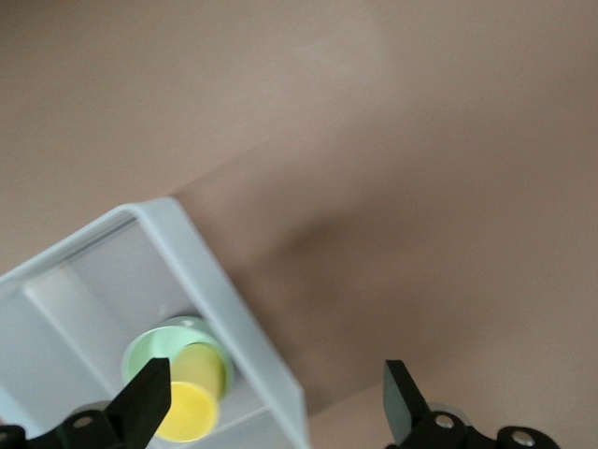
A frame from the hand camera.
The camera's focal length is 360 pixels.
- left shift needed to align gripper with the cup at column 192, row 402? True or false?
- true
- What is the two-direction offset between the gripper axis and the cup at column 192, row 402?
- The alignment correction needed for the cup at column 192, row 402 in the gripper's own frame is 9.9 centimetres to the left and 12.7 centimetres down.
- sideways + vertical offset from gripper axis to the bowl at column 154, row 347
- You'd move 16.5 centimetres to the left and 10.1 centimetres down.
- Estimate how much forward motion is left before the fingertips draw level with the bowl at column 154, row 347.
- The bowl at column 154, row 347: 25.4 centimetres.
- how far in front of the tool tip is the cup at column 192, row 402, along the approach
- Around 18.2 centimetres to go.
